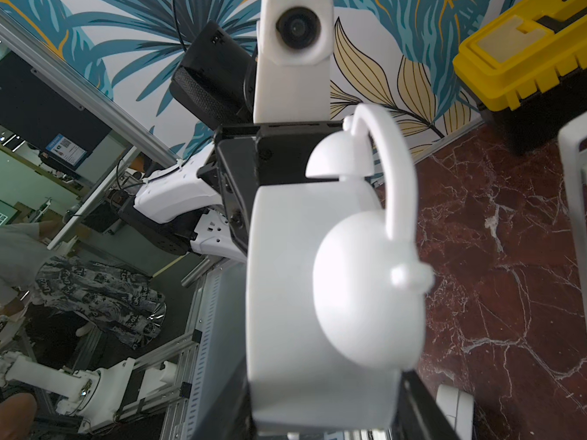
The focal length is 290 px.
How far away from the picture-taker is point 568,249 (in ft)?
1.280

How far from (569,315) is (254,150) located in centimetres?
45.6

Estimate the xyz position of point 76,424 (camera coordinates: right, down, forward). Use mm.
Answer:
(-613, 541, 938)

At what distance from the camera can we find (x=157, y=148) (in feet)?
2.350

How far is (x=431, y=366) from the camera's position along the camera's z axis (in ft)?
1.454

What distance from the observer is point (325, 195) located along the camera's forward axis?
0.097 m

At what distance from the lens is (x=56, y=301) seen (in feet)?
7.546

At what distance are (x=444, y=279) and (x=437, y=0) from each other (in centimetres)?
48.5

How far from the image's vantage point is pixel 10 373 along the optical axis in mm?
805

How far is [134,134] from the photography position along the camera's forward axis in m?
0.687

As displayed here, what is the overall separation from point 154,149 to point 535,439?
0.819 metres

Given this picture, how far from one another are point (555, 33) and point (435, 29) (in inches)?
8.61

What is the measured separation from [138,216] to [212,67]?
1.013 ft

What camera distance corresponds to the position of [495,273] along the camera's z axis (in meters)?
0.441

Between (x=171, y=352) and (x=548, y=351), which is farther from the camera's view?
(x=171, y=352)

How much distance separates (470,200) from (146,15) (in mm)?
678

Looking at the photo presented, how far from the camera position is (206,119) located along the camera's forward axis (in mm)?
264

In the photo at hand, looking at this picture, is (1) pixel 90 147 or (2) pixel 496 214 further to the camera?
(1) pixel 90 147

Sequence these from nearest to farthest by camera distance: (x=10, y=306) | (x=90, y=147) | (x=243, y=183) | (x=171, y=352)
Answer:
(x=243, y=183), (x=90, y=147), (x=171, y=352), (x=10, y=306)

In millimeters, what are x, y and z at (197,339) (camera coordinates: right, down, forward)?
(-258, 302, 851)

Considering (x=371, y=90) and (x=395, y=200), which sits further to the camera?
(x=371, y=90)

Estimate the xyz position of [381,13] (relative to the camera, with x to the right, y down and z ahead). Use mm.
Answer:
(168, -369, 525)

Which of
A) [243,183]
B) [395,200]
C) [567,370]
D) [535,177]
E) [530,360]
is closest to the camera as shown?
[395,200]
